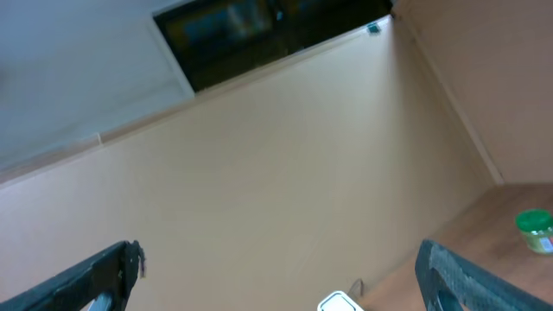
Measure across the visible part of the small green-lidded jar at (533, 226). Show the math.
Physical size ~ 10.1 cm
Edge pixels: (533, 209), (533, 251)
Apparent size = 251 - 209 = 42 px
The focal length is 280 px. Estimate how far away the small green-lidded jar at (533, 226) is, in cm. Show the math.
Depth = focal length * physical size / apparent size = 280 * 10.1 / 42 = 67.3 cm
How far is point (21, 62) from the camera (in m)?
1.959
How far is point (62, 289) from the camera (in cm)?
6.4
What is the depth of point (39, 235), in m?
0.666
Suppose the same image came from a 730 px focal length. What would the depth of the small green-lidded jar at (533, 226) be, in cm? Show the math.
Depth = focal length * physical size / apparent size = 730 * 10.1 / 42 = 175.5 cm
